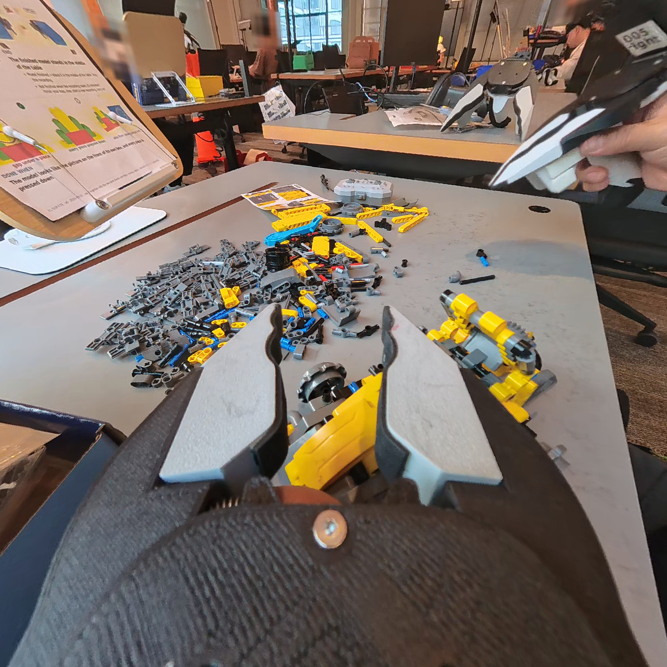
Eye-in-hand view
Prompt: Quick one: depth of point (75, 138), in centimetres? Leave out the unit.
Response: 34.5

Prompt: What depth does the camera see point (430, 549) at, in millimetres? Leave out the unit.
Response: 47

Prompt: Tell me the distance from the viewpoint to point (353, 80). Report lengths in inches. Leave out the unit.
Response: 131.1

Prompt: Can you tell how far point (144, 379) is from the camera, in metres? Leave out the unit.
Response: 0.227

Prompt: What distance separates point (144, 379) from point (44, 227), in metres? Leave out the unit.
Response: 0.211

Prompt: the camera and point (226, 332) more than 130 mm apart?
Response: Yes

